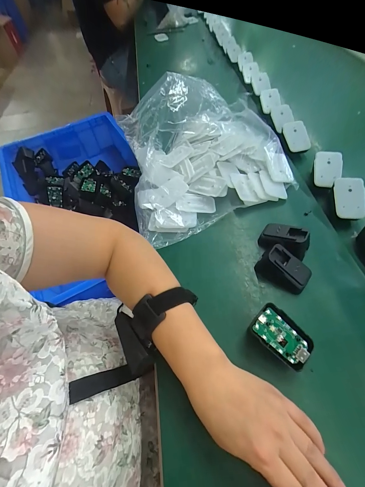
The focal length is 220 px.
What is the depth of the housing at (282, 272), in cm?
30.2
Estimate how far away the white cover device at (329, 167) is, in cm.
38.8
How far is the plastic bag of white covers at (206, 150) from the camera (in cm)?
41.4
